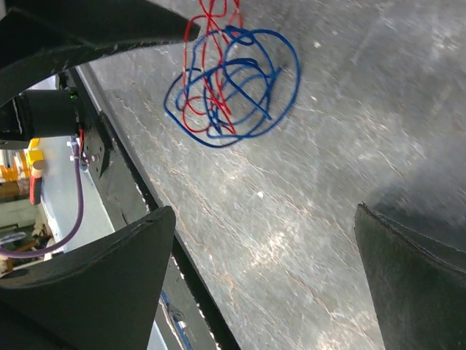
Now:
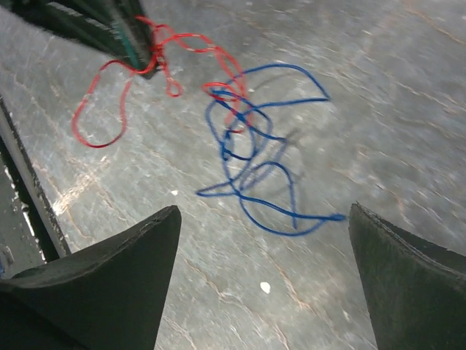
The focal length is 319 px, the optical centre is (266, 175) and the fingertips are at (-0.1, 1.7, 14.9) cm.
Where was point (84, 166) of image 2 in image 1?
[182, 176]
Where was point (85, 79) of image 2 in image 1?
[163, 87]
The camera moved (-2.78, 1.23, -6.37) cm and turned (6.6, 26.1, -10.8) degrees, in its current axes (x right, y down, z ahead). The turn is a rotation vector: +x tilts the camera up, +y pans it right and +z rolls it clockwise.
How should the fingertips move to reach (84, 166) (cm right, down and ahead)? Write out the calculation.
In image 1: (182, 176)
Lens distortion: small
Without the rotation = (182, 176) rotated by (-6.6, -26.1, 10.8) degrees = (-12, 182)
Parallax in x = -12 − 84 = -96 px
Pixels from centre = -12 − 266 = -278 px
Depth = (focal length × move right − pixels from centre × move ahead) ÷ parallax = (319 × (-2.78) − (-278) × (-6.37)) ÷ (-96) = (-886.82 − 1770.86) ÷ (-96) = -2657.68 ÷ (-96) = 27.7 cm
Right of the camera ≈ -16.0 cm
Down from the camera ≈ -0.7 cm
From the fingertips = (right, down, depth) − fingertips = (-16.0, -0.7, 27.7) − (-0.1, 1.7, 14.9) = (-15.9, -2.4, 12.8) cm
Between the fingers? no
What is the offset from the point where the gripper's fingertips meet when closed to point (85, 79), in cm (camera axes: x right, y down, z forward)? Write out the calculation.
In image 1: (163, 87)
Lens distortion: small
Without the rotation = (163, 87) rotated by (-6.6, -26.1, 10.8) degrees = (-10, 68)
Parallax in x = -10 − 85 = -95 px
Pixels from centre = -10 − 266 = -276 px
Depth = (focal length × move right − pixels from centre × move ahead) ÷ parallax = (319 × (-2.78) − (-276) × (-6.37)) ÷ (-95) = (-886.82 − 1758.12) ÷ (-95) = -2644.94 ÷ (-95) = 27.8 cm
Right of the camera ≈ -15.9 cm
Down from the camera ≈ -8.5 cm
From the fingertips = (right, down, depth) − fingertips = (-15.9, -8.5, 27.8) − (-0.1, 1.7, 14.9) = (-15.8, -10.2, 12.9) cm
Between the fingers? no
